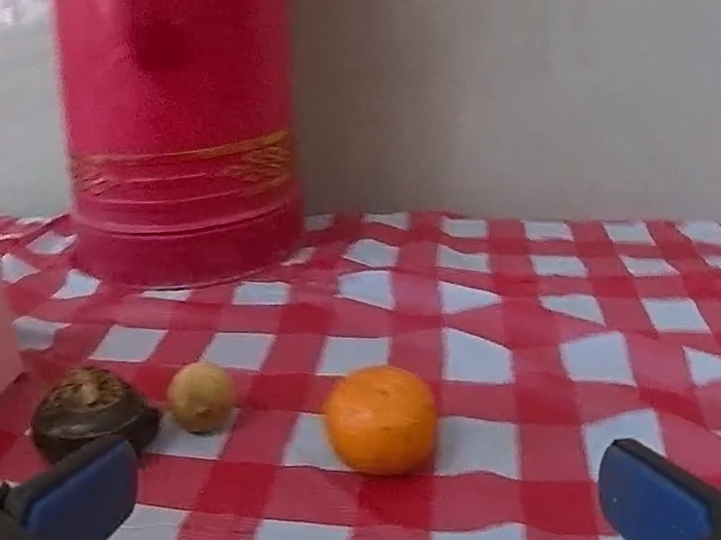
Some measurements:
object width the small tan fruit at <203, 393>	2.5 cm
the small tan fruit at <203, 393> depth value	26.3 cm
